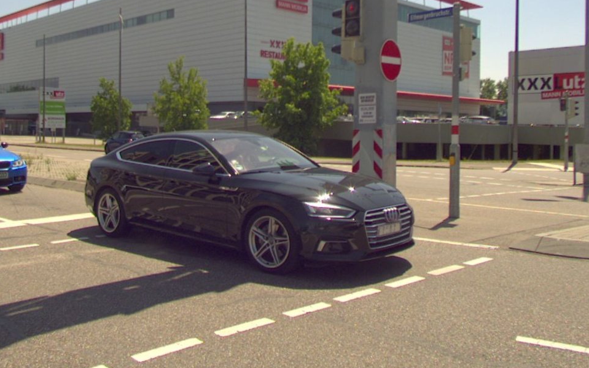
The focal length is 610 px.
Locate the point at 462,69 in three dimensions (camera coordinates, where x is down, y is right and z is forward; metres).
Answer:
(-1.87, 2.74, 10.41)

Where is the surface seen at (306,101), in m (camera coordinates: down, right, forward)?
(-5.23, 0.74, 39.59)

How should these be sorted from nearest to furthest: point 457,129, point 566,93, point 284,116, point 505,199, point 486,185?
1. point 457,129
2. point 505,199
3. point 486,185
4. point 566,93
5. point 284,116

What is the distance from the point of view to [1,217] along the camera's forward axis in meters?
9.57

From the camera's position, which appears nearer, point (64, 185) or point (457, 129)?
point (457, 129)

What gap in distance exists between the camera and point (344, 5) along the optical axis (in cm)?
922

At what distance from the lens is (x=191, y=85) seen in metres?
50.3

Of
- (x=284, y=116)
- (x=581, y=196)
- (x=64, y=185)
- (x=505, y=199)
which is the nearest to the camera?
(x=64, y=185)

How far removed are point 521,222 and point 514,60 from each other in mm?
29675

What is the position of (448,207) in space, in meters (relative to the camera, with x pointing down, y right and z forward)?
(0.40, 2.92, 12.44)

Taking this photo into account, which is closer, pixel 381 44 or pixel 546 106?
pixel 381 44

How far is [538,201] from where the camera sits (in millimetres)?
14552

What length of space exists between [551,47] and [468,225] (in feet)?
97.3

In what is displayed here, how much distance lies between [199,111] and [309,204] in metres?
46.9

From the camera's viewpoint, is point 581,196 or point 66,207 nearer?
point 66,207

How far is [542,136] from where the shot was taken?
4509 cm

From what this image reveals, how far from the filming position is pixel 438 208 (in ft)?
39.8

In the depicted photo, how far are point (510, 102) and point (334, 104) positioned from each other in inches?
405

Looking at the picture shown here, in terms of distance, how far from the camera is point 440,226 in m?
9.61

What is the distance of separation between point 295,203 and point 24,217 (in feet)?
18.5

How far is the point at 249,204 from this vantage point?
637cm

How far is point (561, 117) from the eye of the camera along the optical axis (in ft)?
118

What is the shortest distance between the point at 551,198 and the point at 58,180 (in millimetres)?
11818
